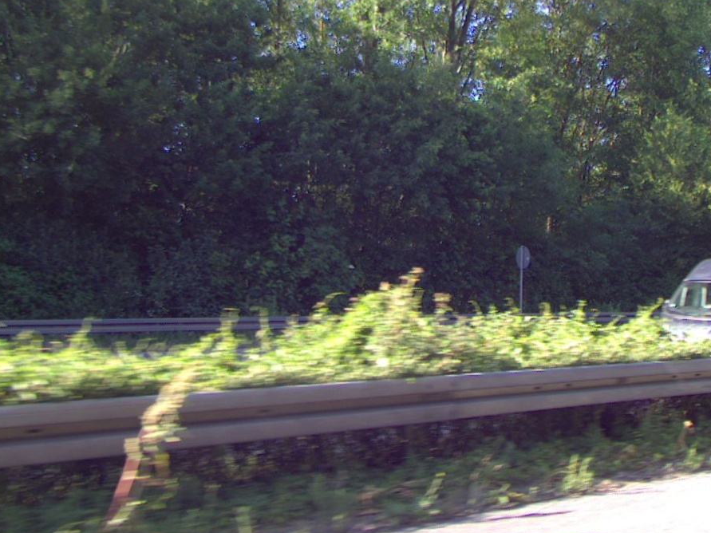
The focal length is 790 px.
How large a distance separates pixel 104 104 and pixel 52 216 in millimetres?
3254

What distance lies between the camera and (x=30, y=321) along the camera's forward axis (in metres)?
18.0

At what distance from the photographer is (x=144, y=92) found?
21.8 meters

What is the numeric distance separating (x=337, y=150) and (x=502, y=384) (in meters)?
18.5

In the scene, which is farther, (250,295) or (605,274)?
(605,274)

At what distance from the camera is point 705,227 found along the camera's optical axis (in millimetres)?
34769

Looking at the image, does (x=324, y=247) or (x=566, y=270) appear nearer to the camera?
(x=324, y=247)

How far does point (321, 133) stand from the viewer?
23.7 metres

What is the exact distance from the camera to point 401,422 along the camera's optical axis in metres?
5.65

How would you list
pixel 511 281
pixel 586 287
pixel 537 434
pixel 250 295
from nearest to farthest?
pixel 537 434
pixel 250 295
pixel 511 281
pixel 586 287

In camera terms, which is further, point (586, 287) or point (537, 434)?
point (586, 287)

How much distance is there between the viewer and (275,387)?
4.73m

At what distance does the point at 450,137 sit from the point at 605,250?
1013 centimetres

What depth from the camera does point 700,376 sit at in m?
7.08

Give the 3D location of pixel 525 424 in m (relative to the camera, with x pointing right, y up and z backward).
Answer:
(1.39, -1.24, -6.44)

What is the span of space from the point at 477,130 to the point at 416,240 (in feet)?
13.9

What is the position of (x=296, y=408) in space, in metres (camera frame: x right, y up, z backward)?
(-0.37, -0.85, -4.88)

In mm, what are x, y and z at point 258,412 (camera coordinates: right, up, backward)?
(-591, -850, -4755)

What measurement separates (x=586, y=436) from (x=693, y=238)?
31.1 m

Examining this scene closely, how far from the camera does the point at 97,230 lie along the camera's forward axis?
21436 mm

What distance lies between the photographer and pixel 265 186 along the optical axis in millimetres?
24474

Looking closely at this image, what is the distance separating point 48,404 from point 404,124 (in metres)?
22.0

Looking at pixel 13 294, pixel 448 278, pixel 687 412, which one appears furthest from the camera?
pixel 448 278
